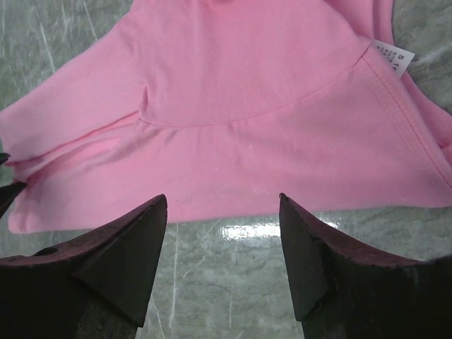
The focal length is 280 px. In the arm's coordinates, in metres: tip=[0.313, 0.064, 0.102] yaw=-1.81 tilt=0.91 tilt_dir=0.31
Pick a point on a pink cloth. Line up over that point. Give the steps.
Pink cloth: at (219, 105)
Spot straight below the gripper: (288, 178)
Offset right in the image ~ -0.060 m
Offset up in the image ~ 0.060 m
Image right, in the arm's axes = (cos(yaw), sin(yaw)) = (cos(-1.81), sin(-1.81)) = (-0.237, -0.972)
Image up, in the arm's axes = (-sin(yaw), cos(yaw)) = (0.972, -0.237)
Move = offset right * image right + offset up * image up = -0.060 * (-0.237, -0.972) + 0.060 * (0.972, -0.237) = (0.073, 0.044) m
Goal = tip + move = (0.313, 0.064) + (0.073, 0.044) = (0.386, 0.108) m
Distance to move = sqrt(0.073**2 + 0.044**2) = 0.085 m
Already lined up (within 0.02 m)? 0.085 >= 0.02, so no
